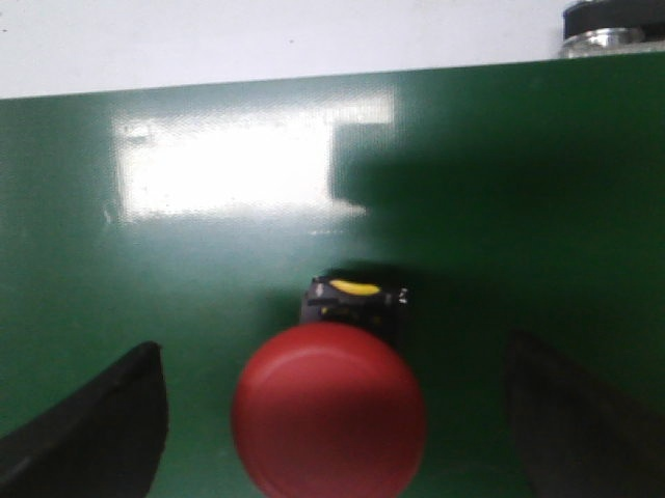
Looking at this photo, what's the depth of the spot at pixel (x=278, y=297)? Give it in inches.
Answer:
7.0in
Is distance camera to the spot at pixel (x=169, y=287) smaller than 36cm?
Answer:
Yes
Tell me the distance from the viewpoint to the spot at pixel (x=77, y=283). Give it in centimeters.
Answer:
18.6cm
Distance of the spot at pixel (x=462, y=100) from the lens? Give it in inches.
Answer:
6.5in
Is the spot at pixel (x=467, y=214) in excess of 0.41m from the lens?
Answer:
No
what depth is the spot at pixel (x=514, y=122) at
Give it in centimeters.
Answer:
16.3cm
